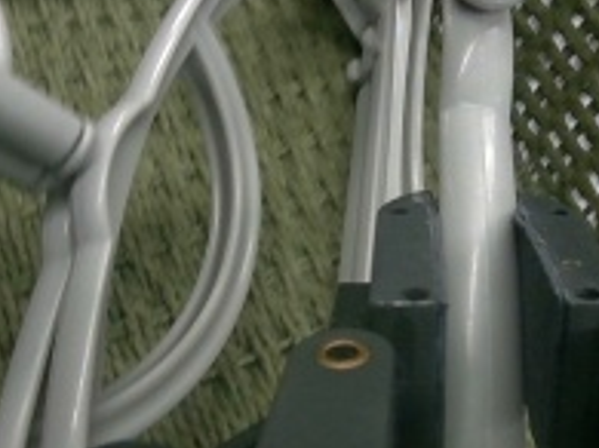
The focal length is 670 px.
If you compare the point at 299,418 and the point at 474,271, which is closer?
the point at 299,418

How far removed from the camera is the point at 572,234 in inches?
3.54

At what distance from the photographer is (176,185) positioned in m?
0.24

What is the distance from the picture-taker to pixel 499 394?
0.285 ft

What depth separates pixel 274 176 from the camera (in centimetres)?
25.3

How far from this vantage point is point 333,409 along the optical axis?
63 mm

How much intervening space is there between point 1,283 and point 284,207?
9.1 cm

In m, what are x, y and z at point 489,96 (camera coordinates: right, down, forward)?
(0.035, -0.024, 0.119)

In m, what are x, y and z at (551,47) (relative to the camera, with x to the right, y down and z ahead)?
(0.099, -0.069, 0.247)

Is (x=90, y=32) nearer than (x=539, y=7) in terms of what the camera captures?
No

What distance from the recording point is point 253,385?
8.38 inches

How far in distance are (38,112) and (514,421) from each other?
0.11 m

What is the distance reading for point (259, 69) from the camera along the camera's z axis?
0.28 m

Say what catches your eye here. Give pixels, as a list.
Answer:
- grey hanger (477, 234)

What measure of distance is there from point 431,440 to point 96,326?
7.5 centimetres

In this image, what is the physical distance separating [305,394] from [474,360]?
3.3 centimetres

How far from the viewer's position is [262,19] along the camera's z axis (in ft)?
0.96

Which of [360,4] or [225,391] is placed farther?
[360,4]
